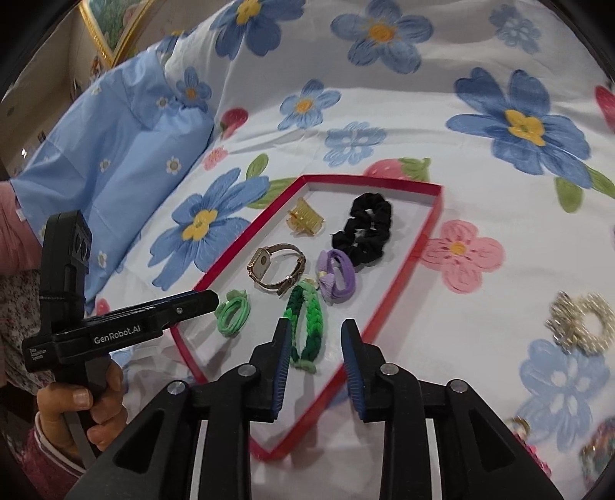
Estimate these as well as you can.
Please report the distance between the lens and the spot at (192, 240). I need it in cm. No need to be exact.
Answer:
That's 38 centimeters.
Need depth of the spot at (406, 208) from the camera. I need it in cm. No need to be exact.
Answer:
It's roughly 24 centimeters from the lens.
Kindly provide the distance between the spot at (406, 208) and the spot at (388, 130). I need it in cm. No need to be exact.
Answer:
About 17 centimeters.
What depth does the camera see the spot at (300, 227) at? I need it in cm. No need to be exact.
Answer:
The camera is 29 centimeters from the spot at (300, 227).
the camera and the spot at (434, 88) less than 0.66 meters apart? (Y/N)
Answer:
Y
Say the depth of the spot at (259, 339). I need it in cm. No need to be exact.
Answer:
Approximately 22 centimeters.
